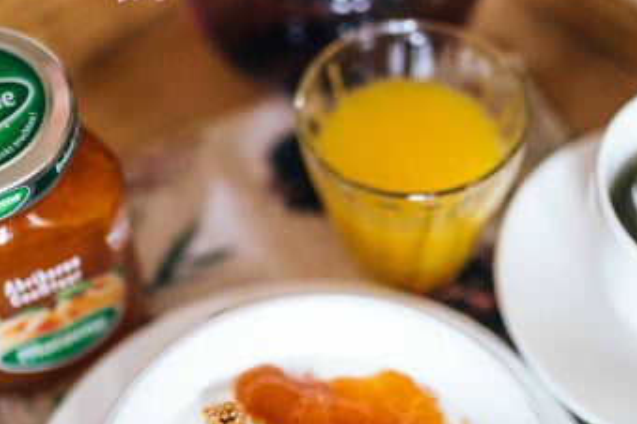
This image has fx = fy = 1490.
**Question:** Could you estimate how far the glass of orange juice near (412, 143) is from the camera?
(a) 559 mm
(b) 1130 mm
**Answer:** (a) 559 mm

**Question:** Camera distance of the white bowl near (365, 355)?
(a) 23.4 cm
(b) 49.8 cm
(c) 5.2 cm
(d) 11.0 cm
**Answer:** (b) 49.8 cm

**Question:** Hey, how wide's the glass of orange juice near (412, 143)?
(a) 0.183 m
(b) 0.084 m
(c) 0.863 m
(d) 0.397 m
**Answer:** (b) 0.084 m

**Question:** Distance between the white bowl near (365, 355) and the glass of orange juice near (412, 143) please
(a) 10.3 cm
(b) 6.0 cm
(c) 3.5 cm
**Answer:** (a) 10.3 cm

